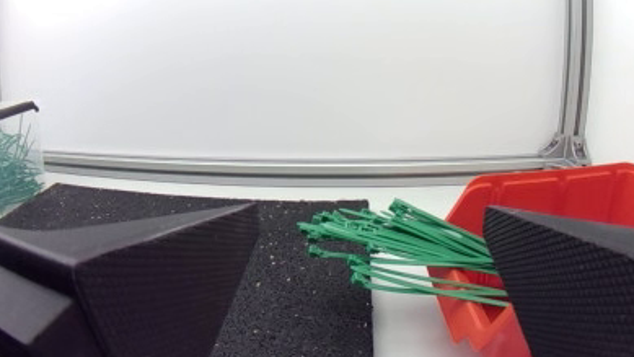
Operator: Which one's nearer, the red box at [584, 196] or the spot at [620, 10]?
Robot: the red box at [584, 196]
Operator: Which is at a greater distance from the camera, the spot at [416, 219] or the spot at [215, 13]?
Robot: the spot at [215, 13]
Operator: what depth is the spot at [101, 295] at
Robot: 5.0 cm
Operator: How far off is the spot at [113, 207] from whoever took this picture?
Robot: 52.1 cm
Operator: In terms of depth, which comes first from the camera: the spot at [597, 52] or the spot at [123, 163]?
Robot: the spot at [597, 52]
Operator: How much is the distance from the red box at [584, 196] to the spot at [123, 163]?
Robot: 74.6 cm
